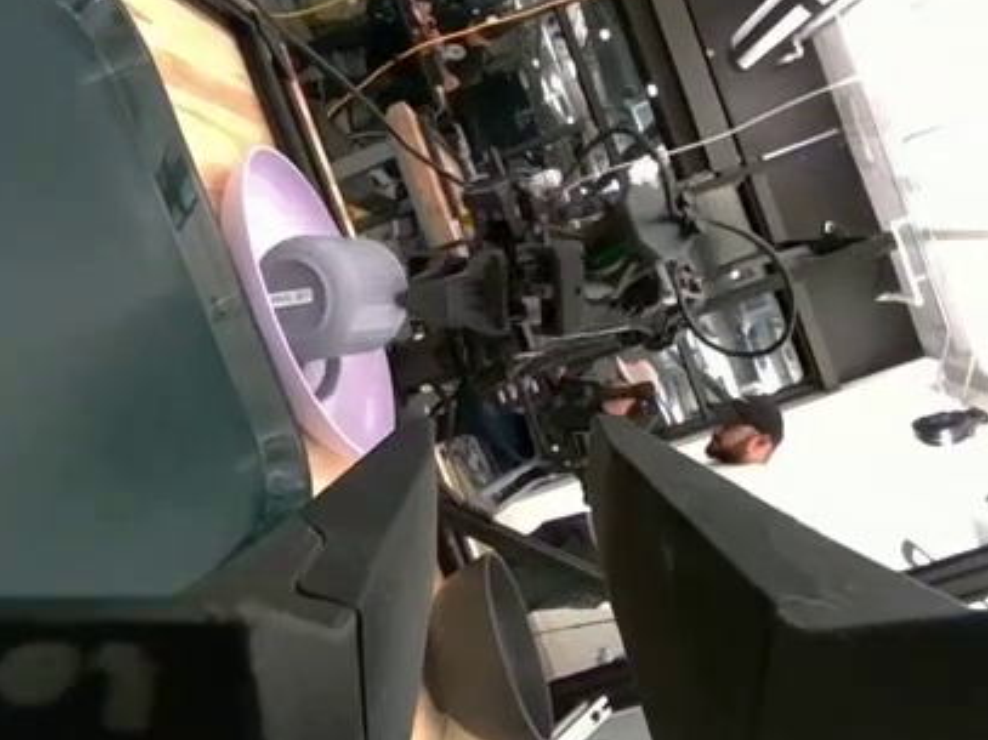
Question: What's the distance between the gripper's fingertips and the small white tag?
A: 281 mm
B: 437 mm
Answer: B

